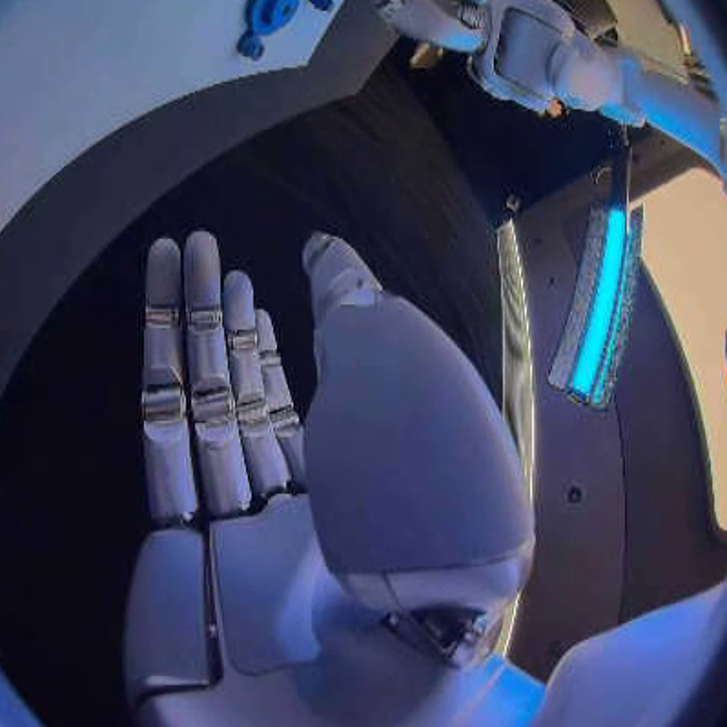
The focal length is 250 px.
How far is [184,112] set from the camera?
0.467 ft

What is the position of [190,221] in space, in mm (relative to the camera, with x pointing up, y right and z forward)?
(141, -212, 235)

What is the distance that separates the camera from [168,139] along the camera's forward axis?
14.9 centimetres

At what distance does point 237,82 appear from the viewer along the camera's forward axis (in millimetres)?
174

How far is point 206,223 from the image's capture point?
9.91 inches

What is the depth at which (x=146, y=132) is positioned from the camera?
0.117 m

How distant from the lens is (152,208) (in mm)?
197

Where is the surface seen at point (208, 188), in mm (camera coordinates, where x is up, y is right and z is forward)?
(189, -204, 253)

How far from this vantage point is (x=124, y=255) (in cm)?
17.4

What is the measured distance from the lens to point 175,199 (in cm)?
22.0

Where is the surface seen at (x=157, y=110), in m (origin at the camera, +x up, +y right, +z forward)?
(0.168, -0.164, 0.111)

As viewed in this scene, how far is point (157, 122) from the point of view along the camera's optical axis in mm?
122
